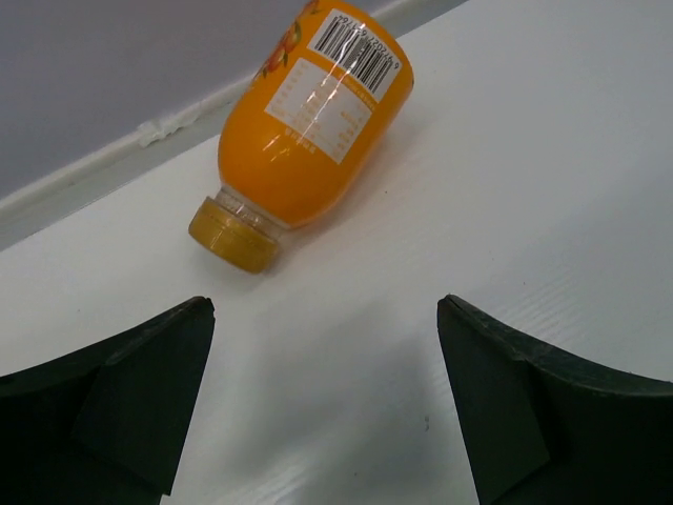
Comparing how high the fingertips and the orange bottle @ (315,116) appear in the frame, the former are lower.
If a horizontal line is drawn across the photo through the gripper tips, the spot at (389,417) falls below it.
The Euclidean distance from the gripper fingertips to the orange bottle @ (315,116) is 7 centimeters.
